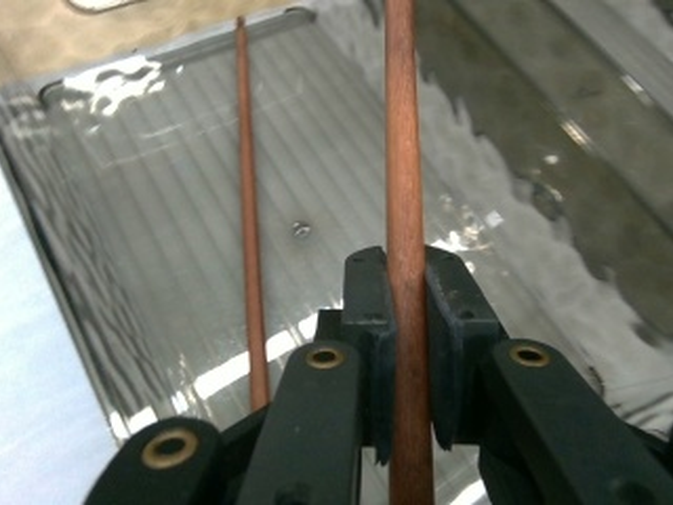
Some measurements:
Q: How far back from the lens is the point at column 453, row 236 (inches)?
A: Close to 8.1in.
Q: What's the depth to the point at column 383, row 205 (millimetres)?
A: Maybe 211mm.
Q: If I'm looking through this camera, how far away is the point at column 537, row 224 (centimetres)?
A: Close to 17.9cm.
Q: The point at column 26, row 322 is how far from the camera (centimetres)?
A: Estimated at 17.7cm.
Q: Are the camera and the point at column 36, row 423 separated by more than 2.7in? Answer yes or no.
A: Yes.
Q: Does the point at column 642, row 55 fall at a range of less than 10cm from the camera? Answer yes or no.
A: No.
